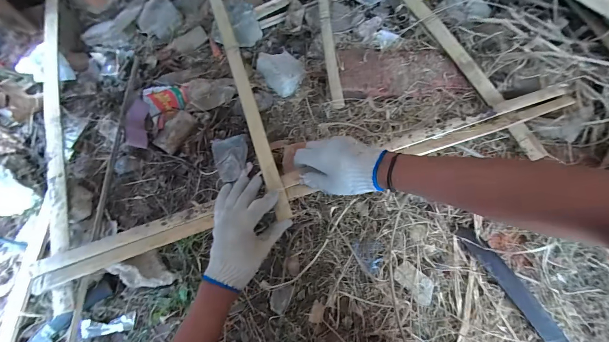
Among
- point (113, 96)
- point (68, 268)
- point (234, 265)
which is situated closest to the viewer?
point (234, 265)

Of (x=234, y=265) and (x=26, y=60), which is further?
(x=26, y=60)

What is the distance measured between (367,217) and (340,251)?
7.8cm

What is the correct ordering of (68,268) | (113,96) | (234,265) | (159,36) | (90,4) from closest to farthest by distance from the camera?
1. (234,265)
2. (68,268)
3. (113,96)
4. (159,36)
5. (90,4)

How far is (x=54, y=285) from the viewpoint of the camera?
449 millimetres

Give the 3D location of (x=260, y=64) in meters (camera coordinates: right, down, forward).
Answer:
(-0.097, -0.236, 0.630)

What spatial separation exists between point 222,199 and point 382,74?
409 mm

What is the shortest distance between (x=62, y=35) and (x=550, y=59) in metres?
1.06

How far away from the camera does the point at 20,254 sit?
19.87 inches

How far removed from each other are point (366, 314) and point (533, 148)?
0.41 m

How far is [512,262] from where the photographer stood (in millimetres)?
487

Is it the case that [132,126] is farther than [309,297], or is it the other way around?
[132,126]

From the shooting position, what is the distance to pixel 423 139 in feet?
1.65

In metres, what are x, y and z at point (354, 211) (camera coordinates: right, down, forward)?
(0.093, 0.075, 0.528)

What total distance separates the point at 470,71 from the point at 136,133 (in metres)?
0.69

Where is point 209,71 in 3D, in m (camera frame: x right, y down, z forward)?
(-0.225, -0.237, 0.673)

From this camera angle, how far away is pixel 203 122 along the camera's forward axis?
24.13 inches

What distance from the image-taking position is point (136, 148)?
586mm

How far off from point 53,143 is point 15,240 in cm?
19.0

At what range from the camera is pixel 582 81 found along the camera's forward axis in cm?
51.7

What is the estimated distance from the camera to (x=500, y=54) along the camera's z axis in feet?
1.85

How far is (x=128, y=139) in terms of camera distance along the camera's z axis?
1.863ft

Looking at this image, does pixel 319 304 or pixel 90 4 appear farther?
pixel 90 4
